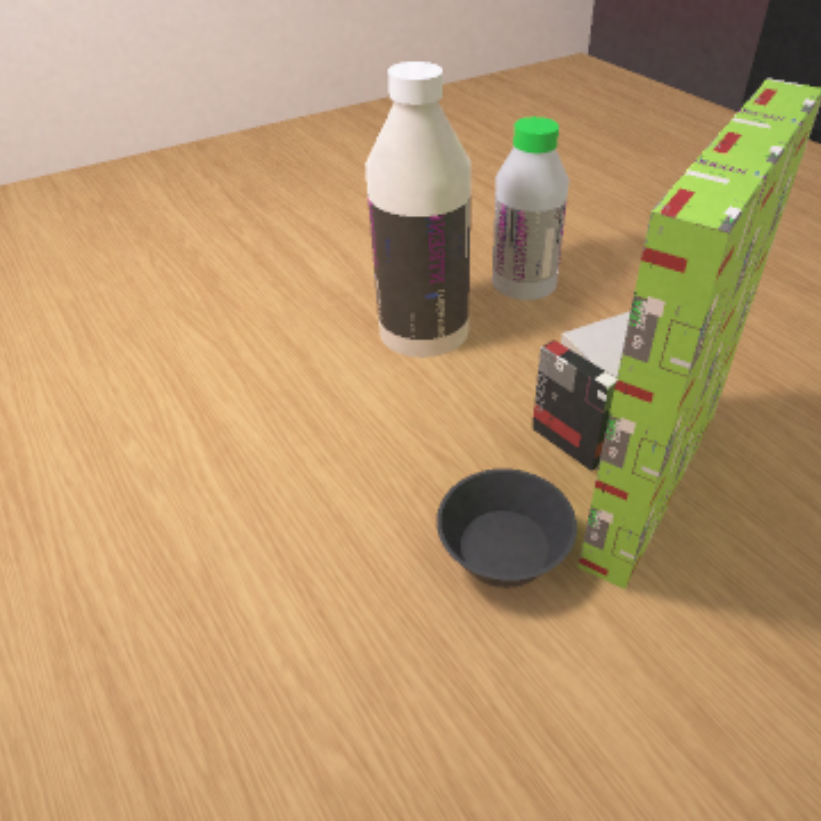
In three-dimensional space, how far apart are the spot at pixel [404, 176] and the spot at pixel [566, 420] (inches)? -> 6.5
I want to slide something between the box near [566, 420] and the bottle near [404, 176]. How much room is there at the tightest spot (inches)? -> 3.6
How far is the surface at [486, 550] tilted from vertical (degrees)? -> 90
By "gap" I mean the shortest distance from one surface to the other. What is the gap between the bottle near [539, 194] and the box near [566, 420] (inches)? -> 5.3
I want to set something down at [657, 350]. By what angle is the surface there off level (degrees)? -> 90
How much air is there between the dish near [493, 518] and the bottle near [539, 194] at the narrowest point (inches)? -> 7.8
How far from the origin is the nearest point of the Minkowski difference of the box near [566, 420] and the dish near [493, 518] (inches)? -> 1.6
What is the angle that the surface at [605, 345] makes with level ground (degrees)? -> 0
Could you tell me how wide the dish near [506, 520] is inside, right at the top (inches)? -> 2.6
